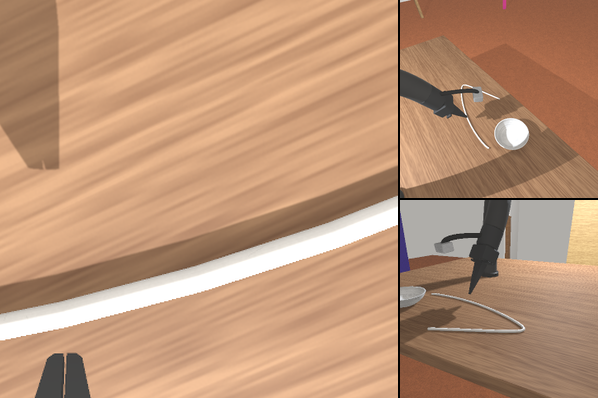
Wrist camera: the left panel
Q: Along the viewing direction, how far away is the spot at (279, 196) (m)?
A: approx. 0.164 meters
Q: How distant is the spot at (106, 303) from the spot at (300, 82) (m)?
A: approx. 0.069 meters
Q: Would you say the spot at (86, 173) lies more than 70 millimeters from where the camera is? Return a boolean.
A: true
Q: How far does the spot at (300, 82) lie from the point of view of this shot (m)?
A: approx. 0.159 meters
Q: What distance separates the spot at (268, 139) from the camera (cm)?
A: approx. 16.1 centimeters
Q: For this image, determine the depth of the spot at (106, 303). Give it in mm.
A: approx. 159 millimeters
